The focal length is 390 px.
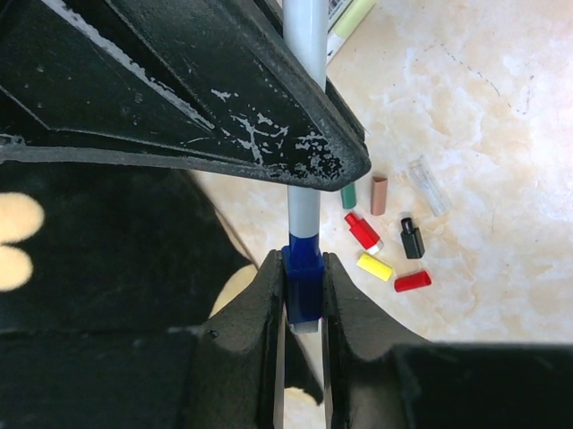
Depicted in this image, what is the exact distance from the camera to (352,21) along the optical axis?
0.846 ft

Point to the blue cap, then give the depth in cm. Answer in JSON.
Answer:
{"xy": [303, 290], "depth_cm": 12.0}

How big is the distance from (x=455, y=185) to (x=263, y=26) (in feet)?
0.780

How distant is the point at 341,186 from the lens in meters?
0.096

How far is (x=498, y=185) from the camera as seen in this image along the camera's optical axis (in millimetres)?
258

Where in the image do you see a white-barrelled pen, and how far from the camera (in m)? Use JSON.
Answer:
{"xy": [303, 201], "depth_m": 0.108}

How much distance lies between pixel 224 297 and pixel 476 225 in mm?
248

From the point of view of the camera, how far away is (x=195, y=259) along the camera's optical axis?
1.294 feet

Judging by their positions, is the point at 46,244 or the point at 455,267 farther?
the point at 46,244

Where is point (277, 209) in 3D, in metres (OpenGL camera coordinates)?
(-0.009, 0.005, -0.377)

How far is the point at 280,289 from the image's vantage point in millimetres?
108

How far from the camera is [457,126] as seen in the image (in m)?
0.256

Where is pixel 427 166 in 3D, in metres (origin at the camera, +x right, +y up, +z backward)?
(0.104, 0.035, -0.278)

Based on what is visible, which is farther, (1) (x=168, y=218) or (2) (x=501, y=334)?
(1) (x=168, y=218)

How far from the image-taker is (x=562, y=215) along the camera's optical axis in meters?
0.244

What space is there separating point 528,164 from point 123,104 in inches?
9.78

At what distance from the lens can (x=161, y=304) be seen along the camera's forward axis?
0.368m

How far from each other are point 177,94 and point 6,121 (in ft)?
0.126

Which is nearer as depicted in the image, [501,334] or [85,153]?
[85,153]
